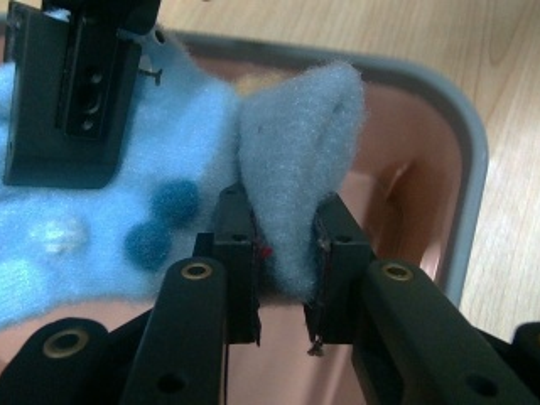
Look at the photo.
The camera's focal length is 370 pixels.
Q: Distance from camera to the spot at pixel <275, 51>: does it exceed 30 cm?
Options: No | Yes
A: No
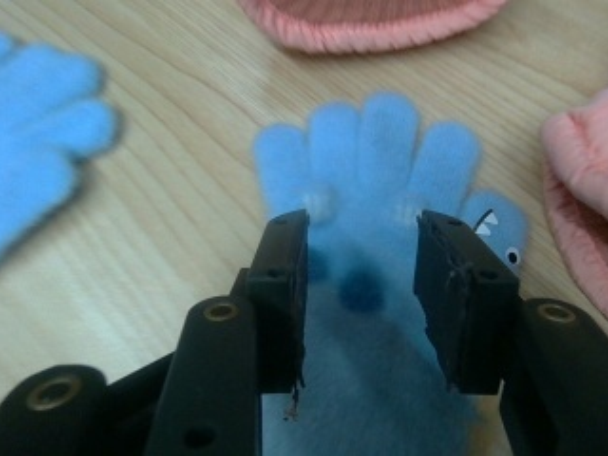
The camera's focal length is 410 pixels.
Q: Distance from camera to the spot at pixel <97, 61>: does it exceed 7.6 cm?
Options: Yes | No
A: Yes
